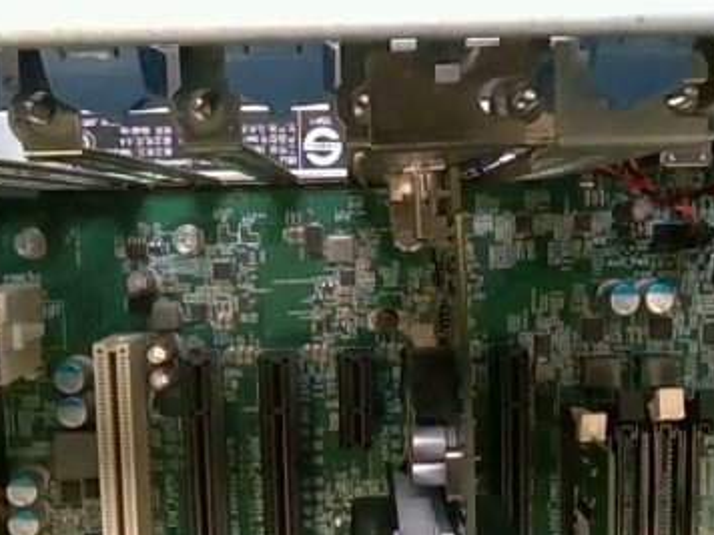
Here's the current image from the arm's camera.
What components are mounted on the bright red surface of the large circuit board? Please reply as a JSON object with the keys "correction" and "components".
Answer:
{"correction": "The large circuit board is green, not bright red.", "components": ["slots", "capacitors", "small chips"]}
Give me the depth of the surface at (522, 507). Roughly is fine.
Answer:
Close to 8 inches.
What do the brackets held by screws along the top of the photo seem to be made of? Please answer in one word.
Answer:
Metal
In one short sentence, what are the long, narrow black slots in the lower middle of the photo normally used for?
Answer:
They are normally used for connecting expansion cards to a computer.
